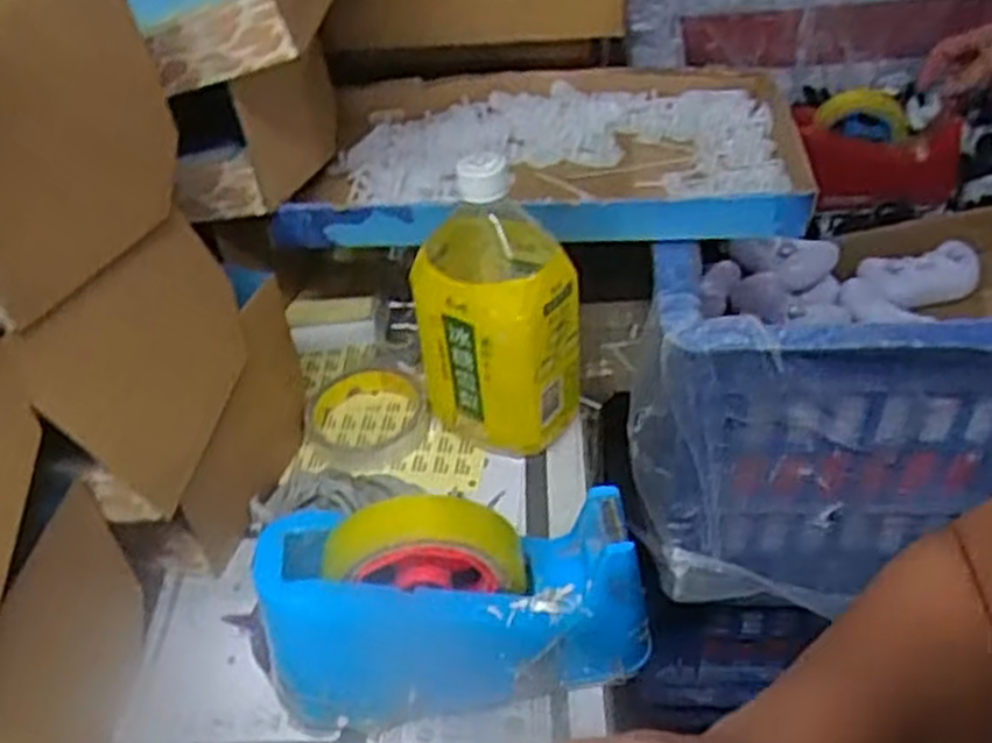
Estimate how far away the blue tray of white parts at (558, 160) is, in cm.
67.1
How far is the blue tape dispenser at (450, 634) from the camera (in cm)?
46.7
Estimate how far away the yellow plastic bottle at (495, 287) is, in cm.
58.2
